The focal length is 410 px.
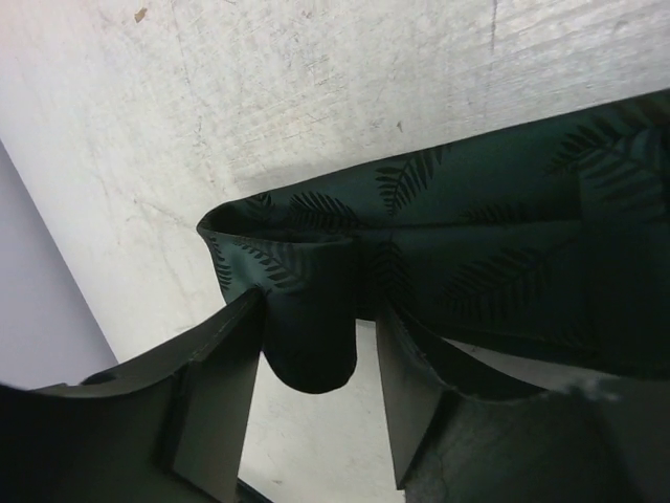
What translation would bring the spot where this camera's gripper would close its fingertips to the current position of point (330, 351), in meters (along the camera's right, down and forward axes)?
(0.004, 0.014, -0.014)

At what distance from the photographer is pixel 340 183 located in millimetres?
136

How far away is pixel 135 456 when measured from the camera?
0.194 feet

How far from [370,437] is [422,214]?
13.0 cm

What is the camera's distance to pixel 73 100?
10.61 inches

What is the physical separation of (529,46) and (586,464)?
8.7cm

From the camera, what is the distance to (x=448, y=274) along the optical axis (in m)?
0.12

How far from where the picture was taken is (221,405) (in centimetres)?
9.7

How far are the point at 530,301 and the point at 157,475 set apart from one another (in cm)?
8.9

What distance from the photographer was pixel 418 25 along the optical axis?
103 mm

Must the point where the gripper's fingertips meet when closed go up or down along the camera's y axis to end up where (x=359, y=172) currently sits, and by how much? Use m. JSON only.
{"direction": "up", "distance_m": 0.044}

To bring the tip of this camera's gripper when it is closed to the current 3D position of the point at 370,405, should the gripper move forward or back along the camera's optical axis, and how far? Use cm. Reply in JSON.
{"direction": "forward", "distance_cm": 3.9}

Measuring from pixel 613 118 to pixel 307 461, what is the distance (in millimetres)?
254

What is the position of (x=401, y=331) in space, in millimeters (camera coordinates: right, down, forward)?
(17, 19, 105)

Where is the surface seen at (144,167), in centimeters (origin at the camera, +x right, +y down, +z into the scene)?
(-11.0, -5.2, 24.0)

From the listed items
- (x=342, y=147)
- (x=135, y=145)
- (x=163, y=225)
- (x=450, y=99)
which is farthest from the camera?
(x=163, y=225)

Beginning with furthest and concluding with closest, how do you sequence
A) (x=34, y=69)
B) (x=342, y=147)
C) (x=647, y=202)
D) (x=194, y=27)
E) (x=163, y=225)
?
(x=34, y=69) > (x=163, y=225) > (x=194, y=27) > (x=342, y=147) > (x=647, y=202)

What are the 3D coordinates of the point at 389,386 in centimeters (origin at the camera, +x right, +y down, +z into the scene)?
(1.6, 3.6, 11.5)

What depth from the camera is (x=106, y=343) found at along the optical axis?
552mm

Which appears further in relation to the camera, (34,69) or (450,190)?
(34,69)

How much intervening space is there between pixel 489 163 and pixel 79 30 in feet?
0.79

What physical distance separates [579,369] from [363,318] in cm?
6.9

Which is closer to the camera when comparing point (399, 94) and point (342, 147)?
point (399, 94)

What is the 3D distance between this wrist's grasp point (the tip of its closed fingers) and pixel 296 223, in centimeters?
3.1

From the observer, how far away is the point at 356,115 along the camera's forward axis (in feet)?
0.41

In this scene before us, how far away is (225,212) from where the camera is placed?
164 millimetres

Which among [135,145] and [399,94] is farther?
[135,145]
